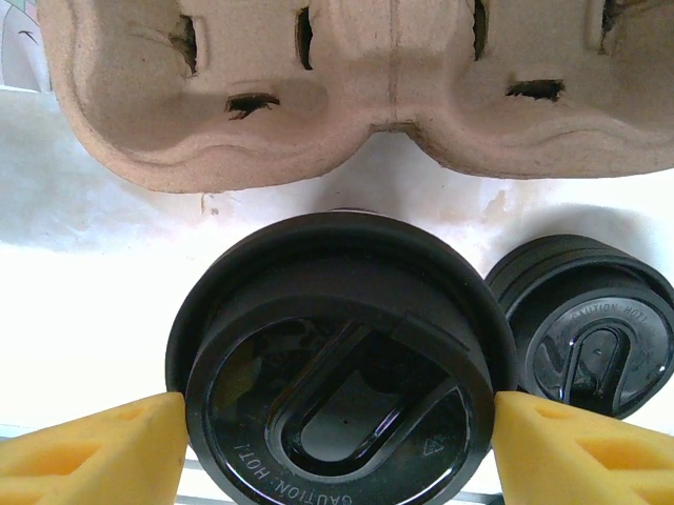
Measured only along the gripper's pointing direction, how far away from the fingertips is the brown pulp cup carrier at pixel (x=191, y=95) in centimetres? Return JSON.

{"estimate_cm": 10.8}

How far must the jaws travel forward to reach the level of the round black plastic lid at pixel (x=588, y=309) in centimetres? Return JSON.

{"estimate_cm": 8.1}

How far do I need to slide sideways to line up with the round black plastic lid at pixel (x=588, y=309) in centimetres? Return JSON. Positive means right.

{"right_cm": 10.9}

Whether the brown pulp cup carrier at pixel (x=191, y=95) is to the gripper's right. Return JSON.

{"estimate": false}

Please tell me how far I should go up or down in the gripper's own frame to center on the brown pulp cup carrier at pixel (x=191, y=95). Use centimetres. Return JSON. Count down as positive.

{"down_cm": -5.9}

